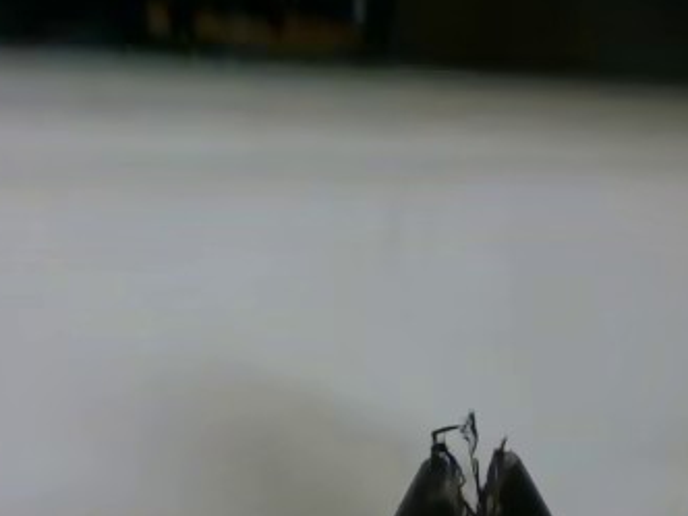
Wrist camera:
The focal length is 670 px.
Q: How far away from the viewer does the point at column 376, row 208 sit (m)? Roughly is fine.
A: 0.32 m
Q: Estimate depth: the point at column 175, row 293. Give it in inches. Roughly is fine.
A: 12 in
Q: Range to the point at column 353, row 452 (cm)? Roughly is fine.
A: 38 cm
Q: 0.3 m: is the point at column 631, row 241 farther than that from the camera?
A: Yes
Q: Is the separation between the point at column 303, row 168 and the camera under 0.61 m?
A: Yes
